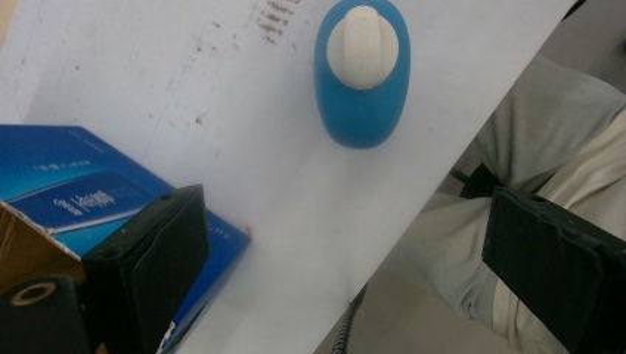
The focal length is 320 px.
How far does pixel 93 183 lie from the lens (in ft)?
0.969

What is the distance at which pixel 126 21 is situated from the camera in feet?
1.138

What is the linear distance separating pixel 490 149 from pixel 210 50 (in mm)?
421

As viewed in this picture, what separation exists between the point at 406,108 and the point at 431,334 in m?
0.910

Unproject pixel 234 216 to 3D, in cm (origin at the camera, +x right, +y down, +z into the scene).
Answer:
(-9.2, 4.5, 37.0)

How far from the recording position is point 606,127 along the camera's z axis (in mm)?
401

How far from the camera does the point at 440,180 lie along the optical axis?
1.100 feet

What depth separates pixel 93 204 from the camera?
0.270 metres

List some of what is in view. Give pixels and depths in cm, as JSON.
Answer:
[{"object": "bottle", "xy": [362, 81], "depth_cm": 14.9}, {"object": "carton", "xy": [80, 193], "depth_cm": 27.3}]

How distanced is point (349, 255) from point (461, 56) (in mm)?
237

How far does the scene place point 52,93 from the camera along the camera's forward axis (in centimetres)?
37.3

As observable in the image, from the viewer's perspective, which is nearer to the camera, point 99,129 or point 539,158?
point 99,129

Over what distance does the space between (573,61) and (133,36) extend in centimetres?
100.8

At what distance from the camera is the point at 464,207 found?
486 mm

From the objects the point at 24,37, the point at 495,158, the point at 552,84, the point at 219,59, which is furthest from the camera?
the point at 495,158

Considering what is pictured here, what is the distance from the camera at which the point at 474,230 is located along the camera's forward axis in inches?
18.32

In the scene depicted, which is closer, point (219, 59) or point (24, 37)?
point (219, 59)

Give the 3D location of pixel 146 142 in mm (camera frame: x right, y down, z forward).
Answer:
(-192, -40, 368)
